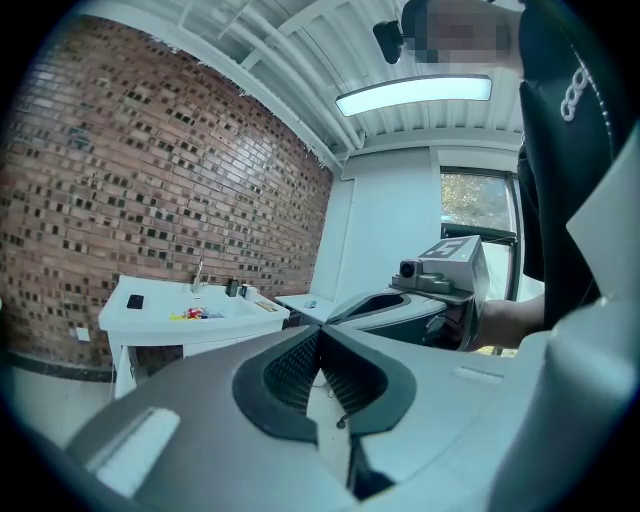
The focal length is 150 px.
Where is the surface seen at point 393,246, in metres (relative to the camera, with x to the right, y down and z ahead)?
(0.778, -0.082, 1.507)

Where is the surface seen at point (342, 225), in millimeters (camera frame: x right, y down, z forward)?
(291, -372, 1916)

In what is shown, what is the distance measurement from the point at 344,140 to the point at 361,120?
1.235 feet

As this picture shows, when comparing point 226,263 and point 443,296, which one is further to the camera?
point 226,263

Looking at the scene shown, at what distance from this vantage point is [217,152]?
87.8 centimetres

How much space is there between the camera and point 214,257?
3.290 feet

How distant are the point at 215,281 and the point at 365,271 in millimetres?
1447

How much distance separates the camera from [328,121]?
52.73 inches

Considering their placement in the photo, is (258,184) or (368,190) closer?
(258,184)

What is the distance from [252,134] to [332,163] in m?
1.231

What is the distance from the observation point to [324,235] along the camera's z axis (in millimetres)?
2045

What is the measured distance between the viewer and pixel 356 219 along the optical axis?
5.947 ft

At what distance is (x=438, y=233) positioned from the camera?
1.260 m

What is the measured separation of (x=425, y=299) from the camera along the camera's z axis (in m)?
0.117

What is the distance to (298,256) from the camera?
176.0 centimetres

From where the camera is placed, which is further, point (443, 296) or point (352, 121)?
point (352, 121)

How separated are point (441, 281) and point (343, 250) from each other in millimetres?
1725
